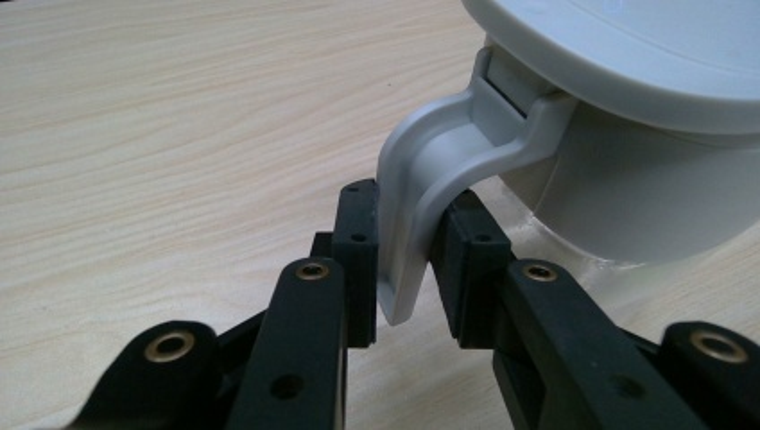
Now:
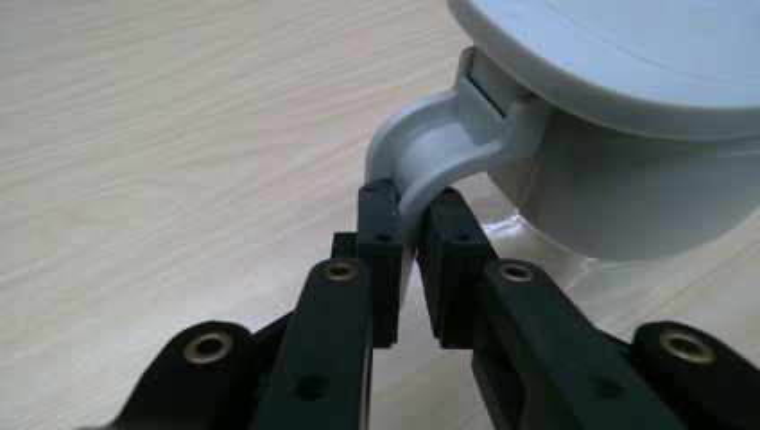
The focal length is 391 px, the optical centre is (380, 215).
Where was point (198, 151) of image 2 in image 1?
[272, 255]
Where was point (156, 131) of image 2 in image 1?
[223, 219]
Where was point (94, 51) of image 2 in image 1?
[157, 98]
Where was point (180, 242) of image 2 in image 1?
hidden
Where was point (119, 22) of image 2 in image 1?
[187, 63]
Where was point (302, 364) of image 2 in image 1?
on the gripper
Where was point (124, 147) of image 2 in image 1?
[183, 239]
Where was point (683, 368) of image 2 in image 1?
on the gripper
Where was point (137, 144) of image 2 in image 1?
[198, 235]
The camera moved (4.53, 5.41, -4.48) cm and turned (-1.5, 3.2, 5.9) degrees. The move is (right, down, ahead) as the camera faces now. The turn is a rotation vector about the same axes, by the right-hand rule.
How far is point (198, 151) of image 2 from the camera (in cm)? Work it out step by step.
Same point in image 1: (272, 255)
Lens distortion: small
With the camera's turn undone = (272, 255) rotated by (1.5, -3.2, -5.9) degrees = (253, 257)
Parallax in y = 257 - 151 = 106 px
Pixels from centre = 257 - 215 = 42 px
Depth = (focal length * move down - pixels from centre * move ahead) / parallax = (391 * 5.41 - 42 * (-4.48)) / 106 = (2115.31 - (-188.16)) / 106 = 2303.47 / 106 = 21.7 cm
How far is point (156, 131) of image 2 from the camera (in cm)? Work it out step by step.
Same point in image 1: (223, 219)
Lens distortion: small
With the camera's turn undone = (223, 219) rotated by (1.5, -3.2, -5.9) degrees = (198, 226)
Parallax in y = 226 - 131 = 95 px
Pixels from centre = 226 - 215 = 11 px
Depth = (focal length * move down - pixels from centre * move ahead) / parallax = (391 * 5.41 - 11 * (-4.48)) / 95 = (2115.31 - (-49.28)) / 95 = 2164.59 / 95 = 22.8 cm
